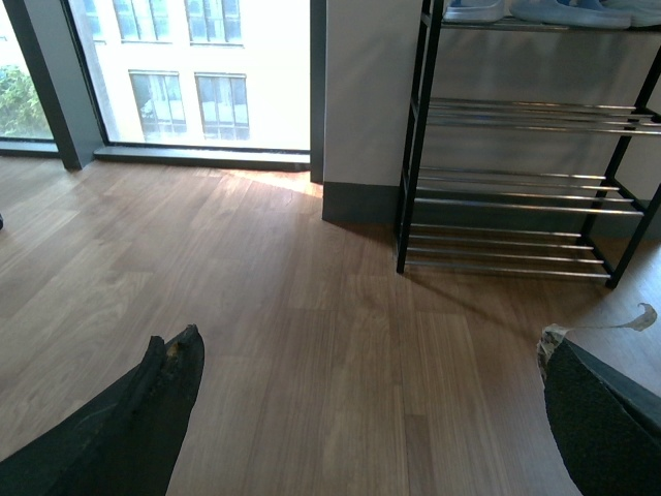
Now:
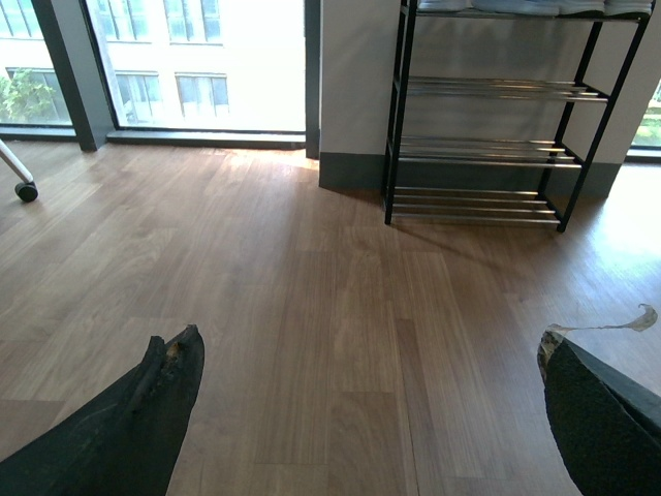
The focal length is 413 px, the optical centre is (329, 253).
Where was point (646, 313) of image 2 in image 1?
[645, 312]
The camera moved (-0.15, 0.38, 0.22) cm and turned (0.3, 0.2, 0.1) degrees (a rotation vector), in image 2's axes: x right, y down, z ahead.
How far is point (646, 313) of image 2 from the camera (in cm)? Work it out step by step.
In image 1: (645, 312)
Lens distortion: small
Without the rotation = (645, 312) rotated by (-0.3, -0.2, -0.1) degrees = (643, 313)
Parallax in x = 643 − 646 = -3 px, too small to triangulate
Depth by eye ≈ 83.7 cm
